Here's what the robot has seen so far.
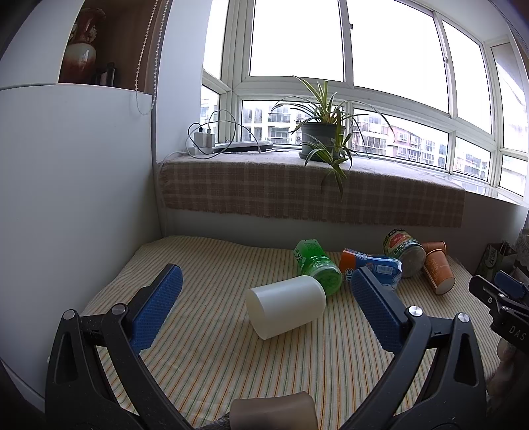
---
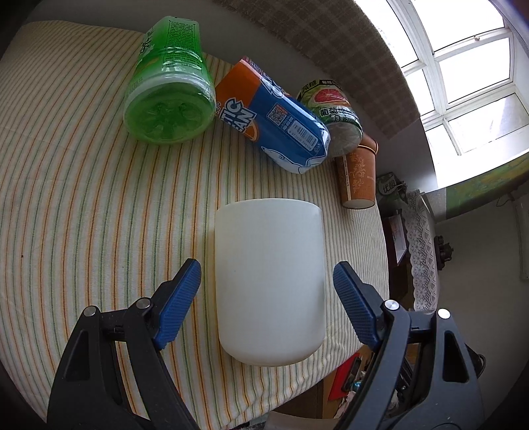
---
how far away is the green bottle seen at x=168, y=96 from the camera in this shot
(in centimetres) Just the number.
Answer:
9.4
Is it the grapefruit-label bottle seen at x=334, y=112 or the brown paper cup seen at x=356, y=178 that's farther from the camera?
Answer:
brown paper cup
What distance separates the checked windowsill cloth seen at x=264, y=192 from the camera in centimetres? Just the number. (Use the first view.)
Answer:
48.0
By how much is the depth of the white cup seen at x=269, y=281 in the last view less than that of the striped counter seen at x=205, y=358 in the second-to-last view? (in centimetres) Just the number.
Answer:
10.2
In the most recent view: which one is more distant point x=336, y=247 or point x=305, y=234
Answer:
point x=336, y=247
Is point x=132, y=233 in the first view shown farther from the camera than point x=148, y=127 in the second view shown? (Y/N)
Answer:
Y
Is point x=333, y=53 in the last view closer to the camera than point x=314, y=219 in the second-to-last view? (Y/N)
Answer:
Y
